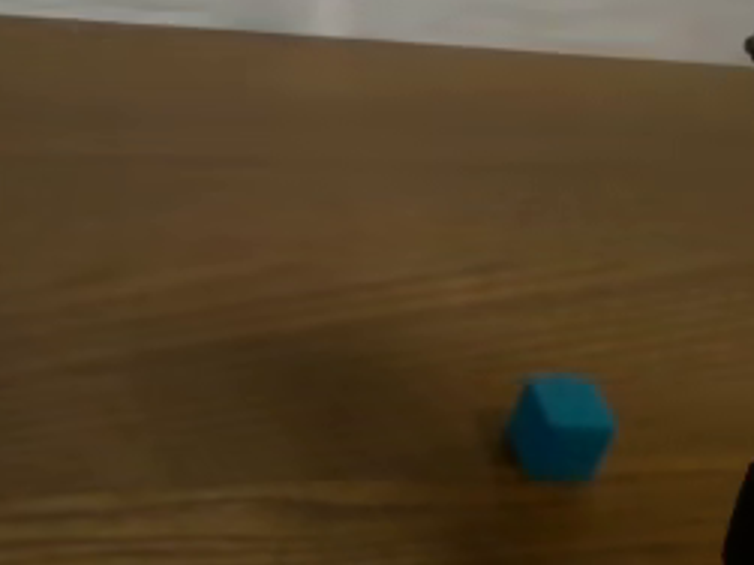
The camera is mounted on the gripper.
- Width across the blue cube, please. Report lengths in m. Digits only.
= 0.037
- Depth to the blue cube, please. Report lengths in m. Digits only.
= 0.345
